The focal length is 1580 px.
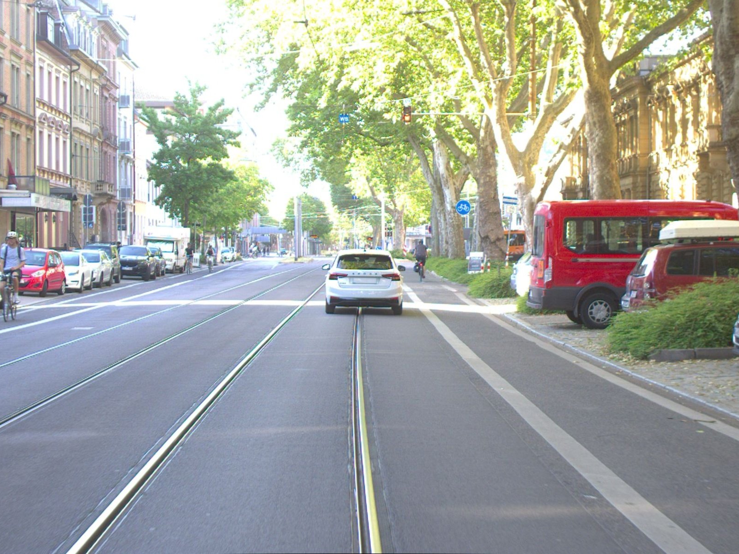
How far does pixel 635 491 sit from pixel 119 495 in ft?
10.9

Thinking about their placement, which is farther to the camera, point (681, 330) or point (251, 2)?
point (251, 2)

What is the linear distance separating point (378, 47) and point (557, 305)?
2736 cm

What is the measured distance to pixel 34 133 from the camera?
257 ft

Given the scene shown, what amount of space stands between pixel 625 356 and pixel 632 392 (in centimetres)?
546

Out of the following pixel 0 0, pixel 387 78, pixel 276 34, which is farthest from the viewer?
pixel 0 0

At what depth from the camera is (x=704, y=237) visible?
86.1 ft

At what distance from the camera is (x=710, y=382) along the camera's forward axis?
19013 millimetres

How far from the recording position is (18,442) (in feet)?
40.3

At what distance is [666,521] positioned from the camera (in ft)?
30.2

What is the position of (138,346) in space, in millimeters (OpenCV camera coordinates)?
(-3479, 1039, 23831)

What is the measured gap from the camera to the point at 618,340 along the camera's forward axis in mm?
26688

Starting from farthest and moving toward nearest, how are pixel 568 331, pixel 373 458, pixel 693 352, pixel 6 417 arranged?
pixel 568 331
pixel 693 352
pixel 6 417
pixel 373 458

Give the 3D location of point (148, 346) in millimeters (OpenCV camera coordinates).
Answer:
(-3315, 1036, 23770)

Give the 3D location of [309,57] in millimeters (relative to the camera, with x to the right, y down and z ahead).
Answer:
(-2586, -9344, 67893)

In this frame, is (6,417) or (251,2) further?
(251,2)

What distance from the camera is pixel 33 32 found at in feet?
257

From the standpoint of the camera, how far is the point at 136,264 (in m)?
76.6

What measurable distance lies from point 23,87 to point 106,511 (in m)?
68.9

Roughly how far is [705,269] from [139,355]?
389 inches

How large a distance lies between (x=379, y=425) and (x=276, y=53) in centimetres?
5453

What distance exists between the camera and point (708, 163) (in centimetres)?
7413

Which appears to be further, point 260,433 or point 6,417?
point 6,417
